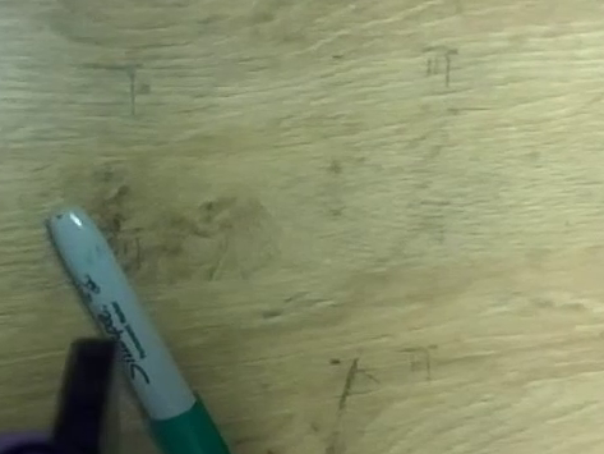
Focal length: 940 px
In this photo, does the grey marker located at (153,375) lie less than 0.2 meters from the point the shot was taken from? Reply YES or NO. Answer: NO
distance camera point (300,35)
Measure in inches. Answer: 14.4
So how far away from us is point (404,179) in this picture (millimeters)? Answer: 393
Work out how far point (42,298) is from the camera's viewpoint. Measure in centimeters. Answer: 34.2
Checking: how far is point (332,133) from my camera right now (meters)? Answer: 0.377
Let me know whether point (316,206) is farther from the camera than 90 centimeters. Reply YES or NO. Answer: NO
